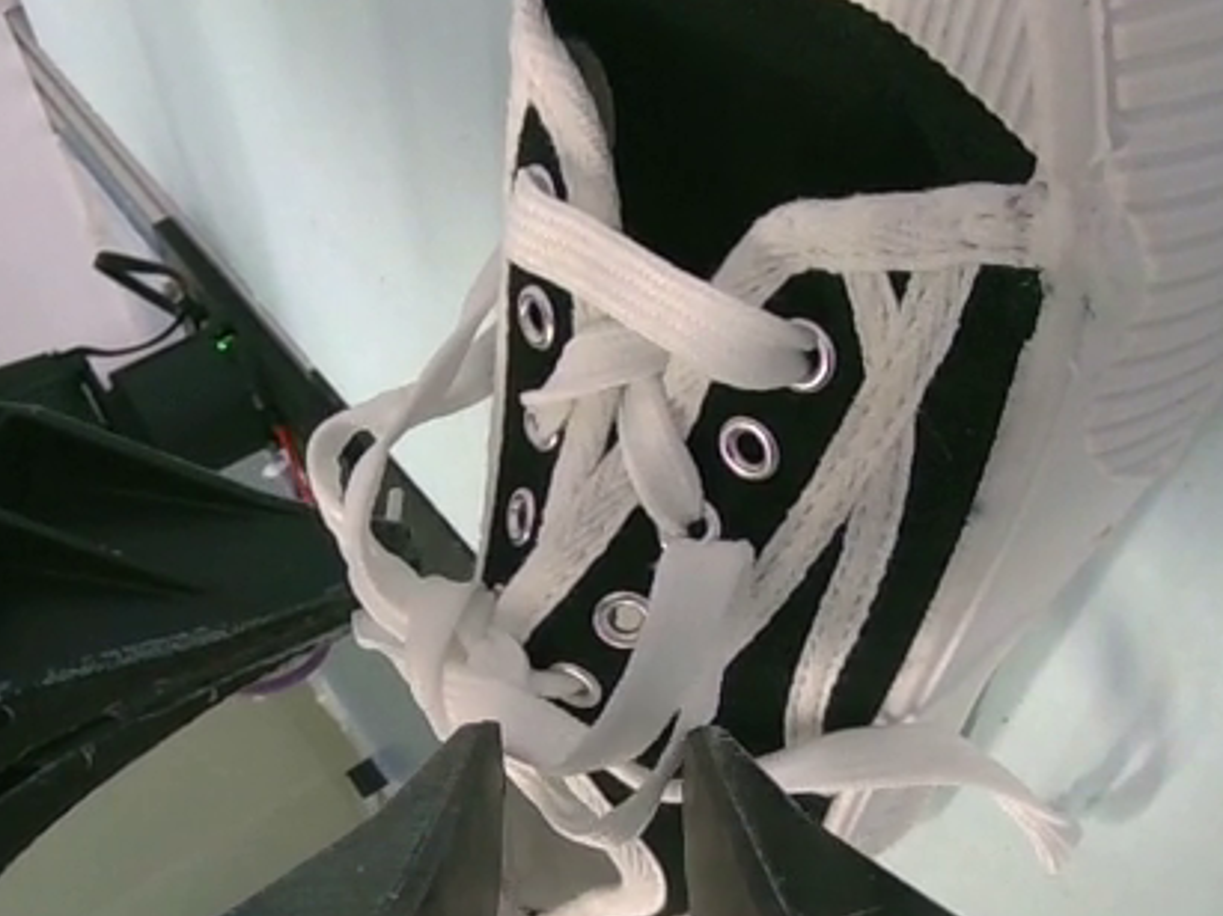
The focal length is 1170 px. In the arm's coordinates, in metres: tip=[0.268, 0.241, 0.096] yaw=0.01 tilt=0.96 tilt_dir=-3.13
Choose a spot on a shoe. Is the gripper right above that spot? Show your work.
Shoe: pixel (909, 197)
Where the gripper would land: (663, 693)
Gap right in the picture ≈ 0.002 m
Gap up in the picture ≈ 0.064 m
Picture right, in the arm's axes = (cos(yaw), sin(yaw)) = (cos(0.01), sin(0.01)) = (1.000, 0.010)
Picture up, in the arm's axes = (-sin(yaw), cos(yaw)) = (-0.010, 1.000)
Move = gap right × picture right + gap up × picture up = 0.002 × (1.000, 0.010) + 0.064 × (-0.010, 1.000) = (0.001, 0.064) m
Target = tip + move = (0.268, 0.241) + (0.001, 0.064) = (0.269, 0.305) m
Distance to move = √(0.001² + 0.064²) = 0.064 m
Lined up (within 0.02 m)? 0.064 ≥ 0.02, so no
